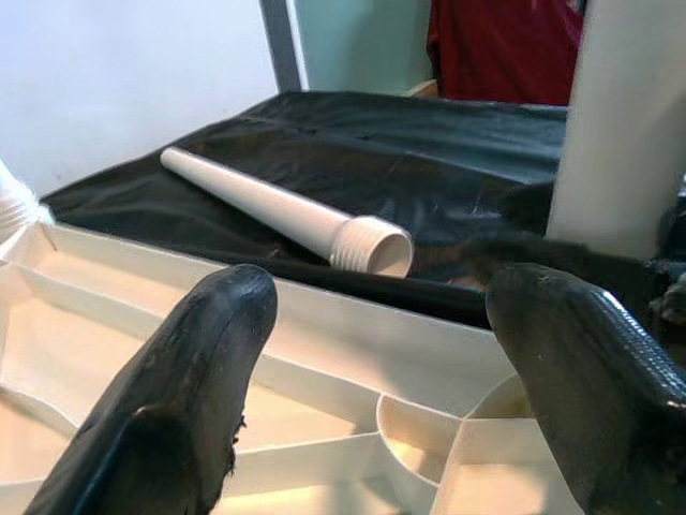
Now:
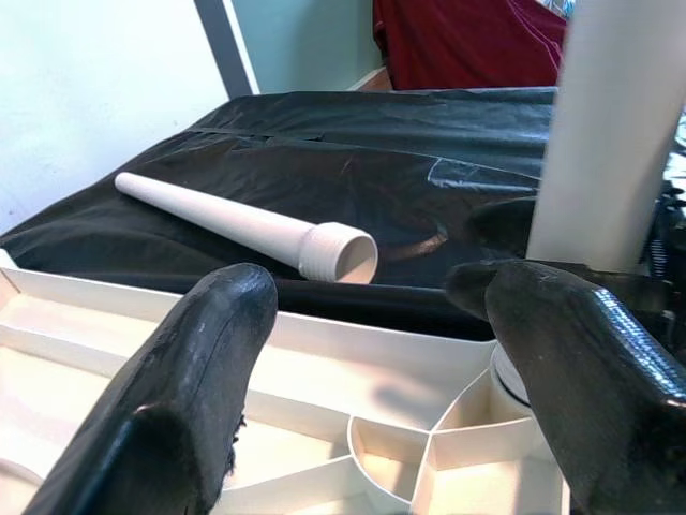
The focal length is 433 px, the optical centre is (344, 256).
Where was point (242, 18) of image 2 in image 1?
[302, 15]
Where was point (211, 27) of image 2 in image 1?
[271, 20]
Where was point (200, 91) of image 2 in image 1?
[252, 82]
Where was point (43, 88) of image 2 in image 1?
[105, 61]
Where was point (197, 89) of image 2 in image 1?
[250, 79]
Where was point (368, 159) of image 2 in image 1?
[414, 162]
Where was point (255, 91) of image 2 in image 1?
[306, 87]
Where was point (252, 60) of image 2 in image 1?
[306, 57]
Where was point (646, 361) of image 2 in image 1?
on the gripper
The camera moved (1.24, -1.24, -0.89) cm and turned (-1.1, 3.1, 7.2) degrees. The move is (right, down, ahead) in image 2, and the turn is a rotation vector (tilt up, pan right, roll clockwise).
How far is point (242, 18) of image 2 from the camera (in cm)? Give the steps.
In image 1: (302, 15)
Lens distortion: small
With the camera's turn undone = (302, 15) rotated by (1.1, -3.1, -7.2) degrees = (247, 11)
Shift in y = 11 - 18 = -7 px, too small to triangulate
Depth ≈ 99.9 cm
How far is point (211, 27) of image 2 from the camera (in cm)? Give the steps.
In image 1: (271, 20)
Lens distortion: small
With the camera's turn undone = (271, 20) rotated by (1.1, -3.1, -7.2) degrees = (215, 19)
Shift in y = 19 - 27 = -8 px, too small to triangulate
Depth ≈ 91.1 cm
